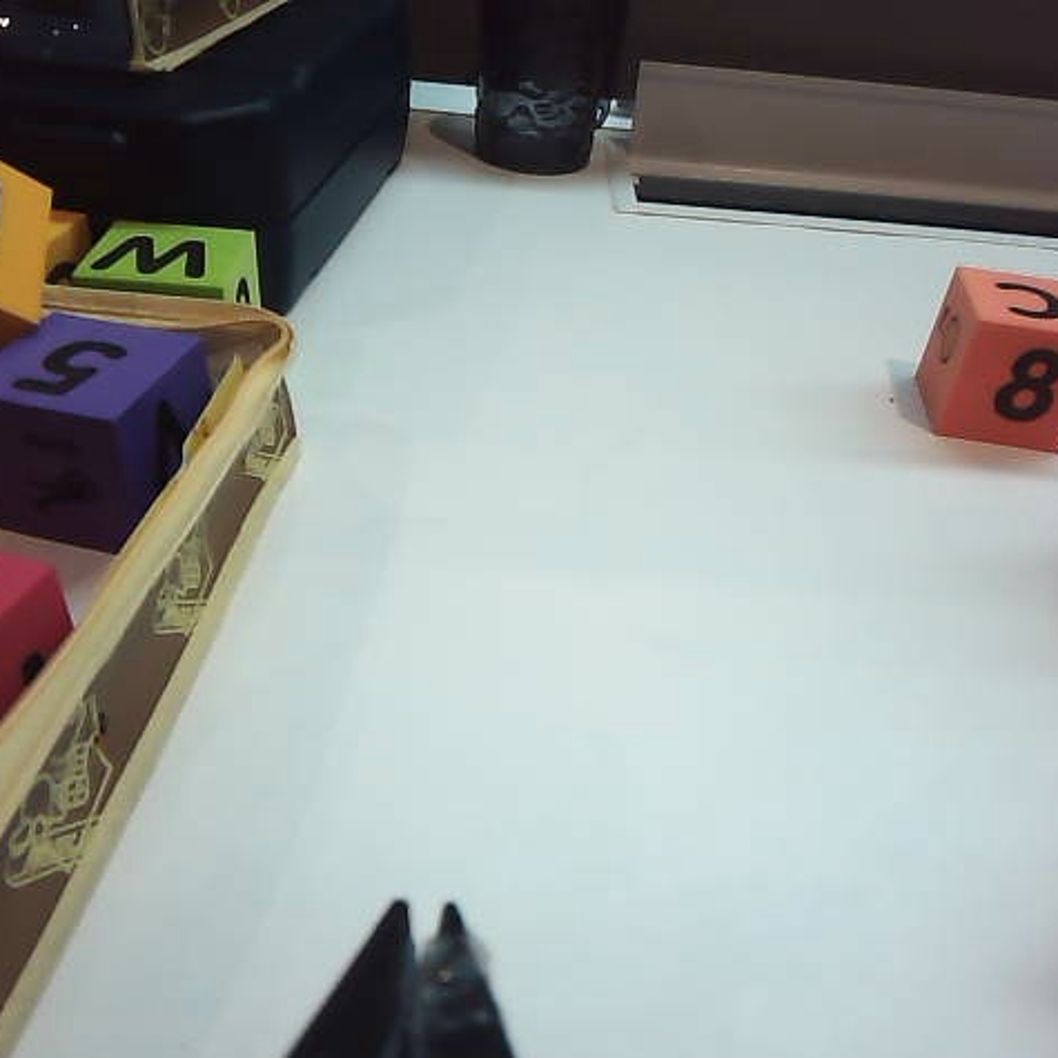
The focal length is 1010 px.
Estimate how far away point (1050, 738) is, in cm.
28.2
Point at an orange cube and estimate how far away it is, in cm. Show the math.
Location: (1019, 346)
Edge pixels: (1001, 442), (1027, 277)
Size in pixels = sqrt((1027 - 1001)^2 + (442 - 277)^2) = 167 px
Physical size: about 6.7 cm
Depth = focal length * physical size / size in pixels = 1010 * 6.7 / 167 = 40.5 cm
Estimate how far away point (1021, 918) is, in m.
0.236
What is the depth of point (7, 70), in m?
0.382
